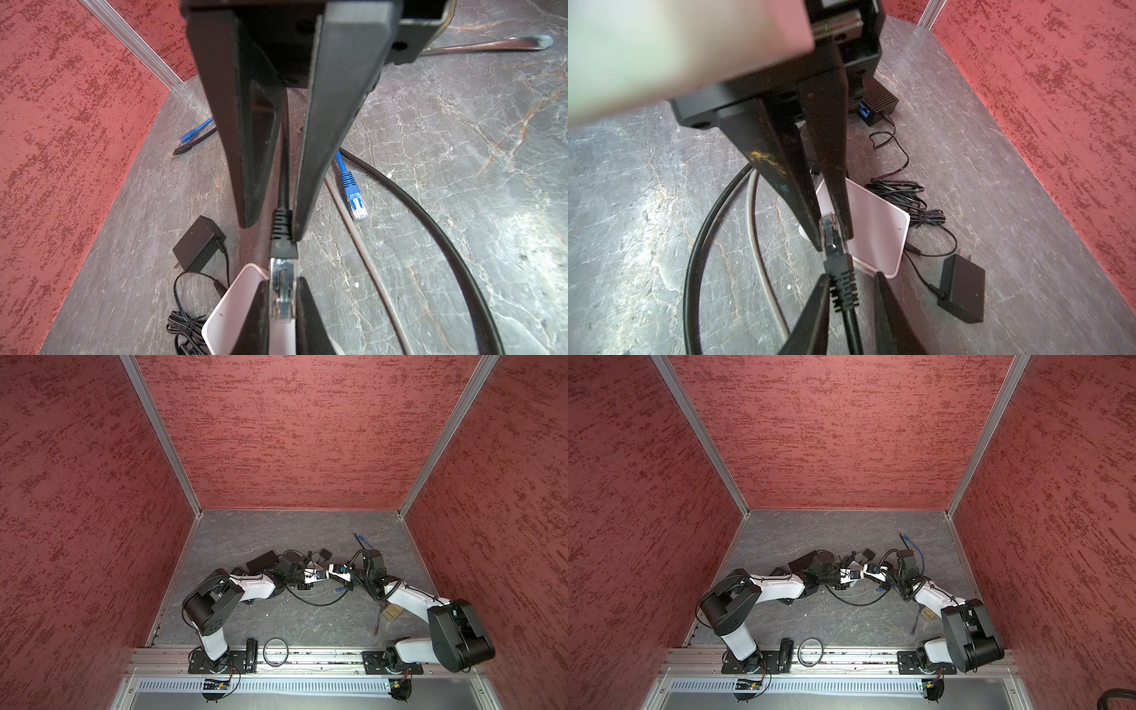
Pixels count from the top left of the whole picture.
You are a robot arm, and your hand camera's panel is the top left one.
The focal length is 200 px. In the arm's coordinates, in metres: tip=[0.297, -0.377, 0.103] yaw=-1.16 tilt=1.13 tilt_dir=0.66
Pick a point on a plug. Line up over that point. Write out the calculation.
Plug: at (282, 270)
Spot straight below the gripper: (333, 304)
Offset right in the picture ~ 0.007 m, ignoring height (the point only appears left of the landing spot because of the viewpoint)
Offset up in the picture ~ 0.007 m
Picture right, in the arm's axes = (cos(yaw), sin(yaw)) = (cos(-1.16), sin(-1.16)) = (0.399, -0.917)
Picture up, in the arm's axes = (-sin(yaw), cos(yaw)) = (0.917, 0.399)
Move = offset right * picture right + offset up * picture up = 0.007 * (0.399, -0.917) + 0.007 * (0.917, 0.399) = (0.009, -0.004) m
Goal = tip + move = (0.297, -0.377) + (0.009, -0.004) = (0.306, -0.381) m
Length of the move = sqrt(0.009**2 + (-0.004)**2) = 0.010 m
Lined up to begin with (within 0.02 m)? 0.010 < 0.02, so yes
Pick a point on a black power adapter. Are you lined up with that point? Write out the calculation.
Black power adapter: at (197, 243)
Spot straight below the gripper: (333, 304)
Offset right in the picture ~ -0.139 m
Offset up in the picture ~ 0.061 m
Picture right, in the arm's axes = (cos(yaw), sin(yaw)) = (cos(-1.16), sin(-1.16)) = (0.399, -0.917)
Picture up, in the arm's axes = (-sin(yaw), cos(yaw)) = (0.917, 0.399)
Move = offset right * picture right + offset up * picture up = -0.139 * (0.399, -0.917) + 0.061 * (0.917, 0.399) = (0.000, 0.152) m
Goal = tip + move = (0.297, -0.377) + (0.000, 0.152) = (0.297, -0.225) m
Length of the move = sqrt(0.000**2 + 0.152**2) = 0.152 m
Lined up (within 0.02 m)? 0.152 >= 0.02, so no
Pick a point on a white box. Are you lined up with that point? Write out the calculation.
White box: at (234, 310)
Spot straight below the gripper: (333, 304)
Offset right in the picture ~ -0.079 m
Offset up in the picture ~ -0.002 m
Picture right, in the arm's axes = (cos(yaw), sin(yaw)) = (cos(-1.16), sin(-1.16)) = (0.399, -0.917)
Picture up, in the arm's axes = (-sin(yaw), cos(yaw)) = (0.917, 0.399)
Move = offset right * picture right + offset up * picture up = -0.079 * (0.399, -0.917) + (-0.002) * (0.917, 0.399) = (-0.033, 0.072) m
Goal = tip + move = (0.297, -0.377) + (-0.033, 0.072) = (0.264, -0.305) m
Length of the move = sqrt((-0.033)**2 + 0.072**2) = 0.079 m
Lined up (within 0.02 m)? 0.079 >= 0.02, so no
